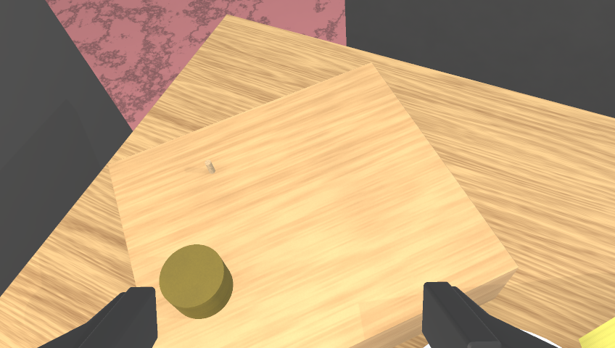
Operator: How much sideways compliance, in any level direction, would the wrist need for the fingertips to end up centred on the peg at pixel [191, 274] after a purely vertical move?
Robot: 8.8 centimetres
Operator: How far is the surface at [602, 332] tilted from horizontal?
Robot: 90 deg
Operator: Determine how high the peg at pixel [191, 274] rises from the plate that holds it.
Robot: 2.2 centimetres
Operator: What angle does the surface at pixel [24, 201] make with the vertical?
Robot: 0 deg
